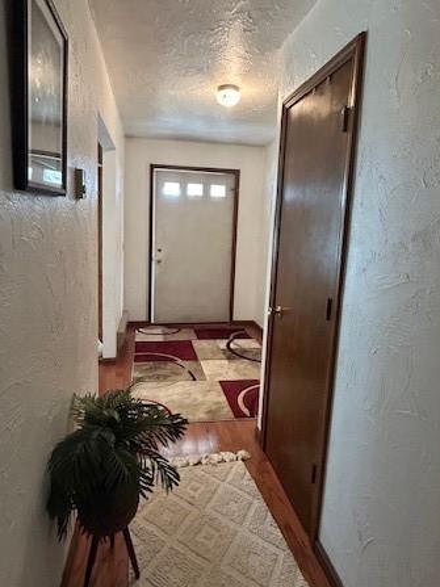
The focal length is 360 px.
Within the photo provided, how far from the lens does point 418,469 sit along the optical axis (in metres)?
1.04

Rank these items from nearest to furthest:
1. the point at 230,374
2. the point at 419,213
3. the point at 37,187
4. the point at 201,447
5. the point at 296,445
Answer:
1. the point at 37,187
2. the point at 419,213
3. the point at 296,445
4. the point at 201,447
5. the point at 230,374

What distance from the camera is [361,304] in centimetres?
130

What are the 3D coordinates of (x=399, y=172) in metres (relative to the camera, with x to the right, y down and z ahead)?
(0.53, -0.37, 1.10)

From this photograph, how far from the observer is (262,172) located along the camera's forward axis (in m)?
4.46

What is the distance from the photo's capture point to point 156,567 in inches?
58.1

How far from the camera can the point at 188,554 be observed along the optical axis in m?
1.55

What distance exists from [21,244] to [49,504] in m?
0.79

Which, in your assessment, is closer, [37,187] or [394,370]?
[37,187]

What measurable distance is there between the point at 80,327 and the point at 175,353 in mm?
2140

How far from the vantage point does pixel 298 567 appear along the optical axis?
1.54m

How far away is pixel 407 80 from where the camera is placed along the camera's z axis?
1.05 metres

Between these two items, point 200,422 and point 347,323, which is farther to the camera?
point 200,422

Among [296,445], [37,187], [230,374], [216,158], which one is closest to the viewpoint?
[37,187]

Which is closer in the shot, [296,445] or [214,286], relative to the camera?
[296,445]

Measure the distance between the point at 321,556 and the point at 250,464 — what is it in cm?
62

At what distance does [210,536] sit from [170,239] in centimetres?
328

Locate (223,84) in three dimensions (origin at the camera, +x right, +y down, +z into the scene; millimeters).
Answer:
(22, -1475, 2475)

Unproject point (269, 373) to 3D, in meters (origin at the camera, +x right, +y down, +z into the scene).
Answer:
(0.28, 0.45, 2.14)

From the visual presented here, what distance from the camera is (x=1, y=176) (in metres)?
0.69

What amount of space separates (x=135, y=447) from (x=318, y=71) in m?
1.68

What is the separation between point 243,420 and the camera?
2.56 m

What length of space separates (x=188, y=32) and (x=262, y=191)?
2.79 meters
